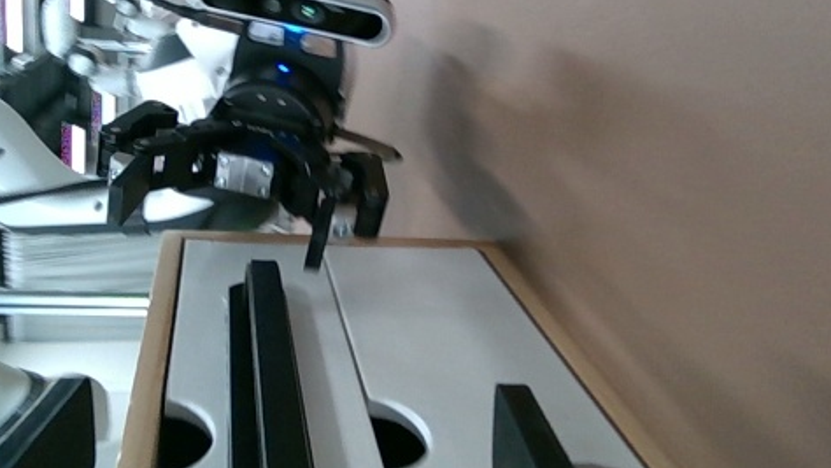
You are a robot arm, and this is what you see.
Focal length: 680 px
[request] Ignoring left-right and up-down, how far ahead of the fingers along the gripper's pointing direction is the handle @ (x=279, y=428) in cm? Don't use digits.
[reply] Five centimetres
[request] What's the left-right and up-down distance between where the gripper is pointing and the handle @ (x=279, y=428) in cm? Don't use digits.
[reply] One centimetre left, then three centimetres down
